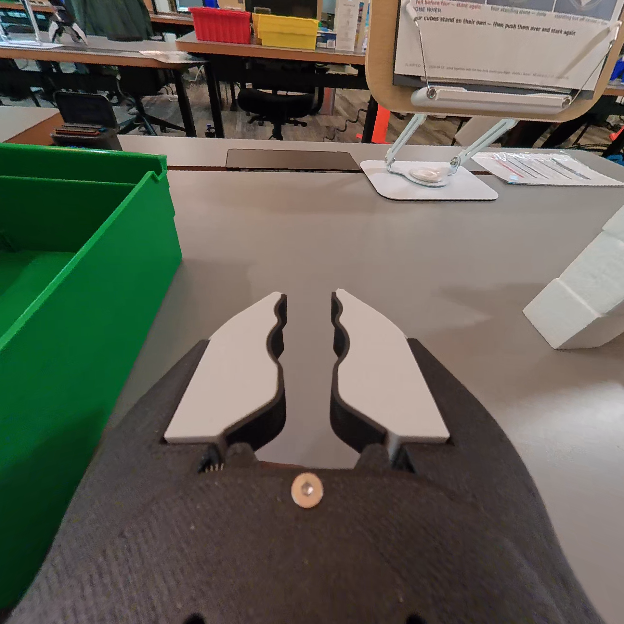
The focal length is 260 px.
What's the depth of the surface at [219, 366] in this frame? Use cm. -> ~8.2 centimetres
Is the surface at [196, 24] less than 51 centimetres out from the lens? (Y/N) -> N
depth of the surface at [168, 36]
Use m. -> ~3.020 metres
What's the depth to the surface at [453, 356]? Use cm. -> ~23.5 centimetres
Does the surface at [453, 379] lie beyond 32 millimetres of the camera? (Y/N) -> Y
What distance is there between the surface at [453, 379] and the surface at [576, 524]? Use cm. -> ~18.0 centimetres
